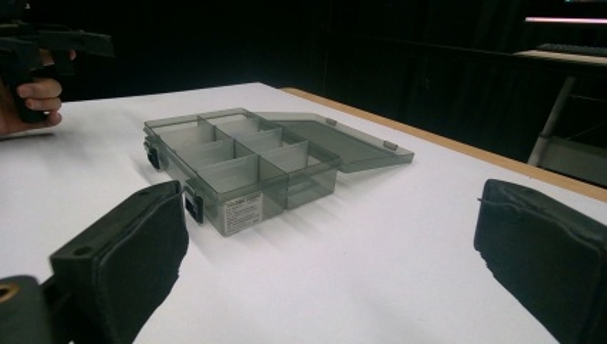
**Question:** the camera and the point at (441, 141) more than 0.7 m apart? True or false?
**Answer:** false

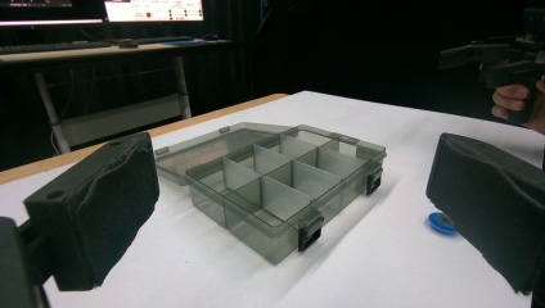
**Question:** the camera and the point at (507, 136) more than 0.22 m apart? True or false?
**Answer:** true

